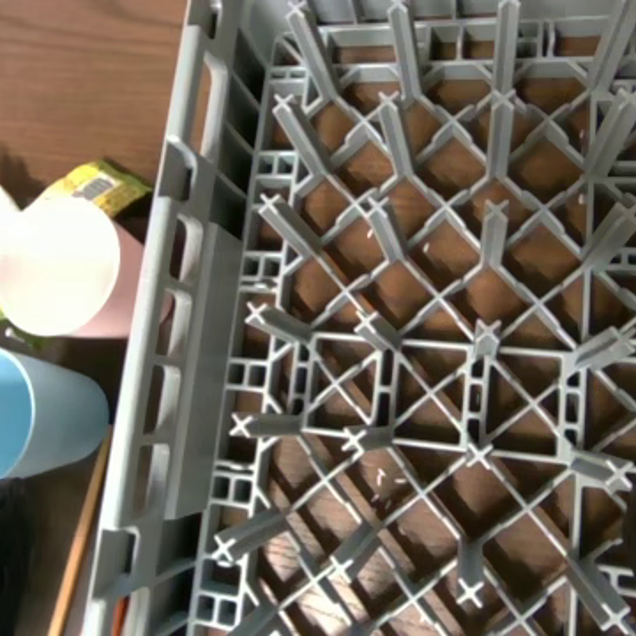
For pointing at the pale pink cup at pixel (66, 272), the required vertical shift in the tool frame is down.
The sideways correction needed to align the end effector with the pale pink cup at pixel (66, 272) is 14.4 centimetres left.
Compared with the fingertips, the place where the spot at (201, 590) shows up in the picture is lower.
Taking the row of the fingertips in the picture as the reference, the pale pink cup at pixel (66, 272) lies above it.
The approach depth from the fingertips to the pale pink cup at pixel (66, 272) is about 21.4 centimetres.
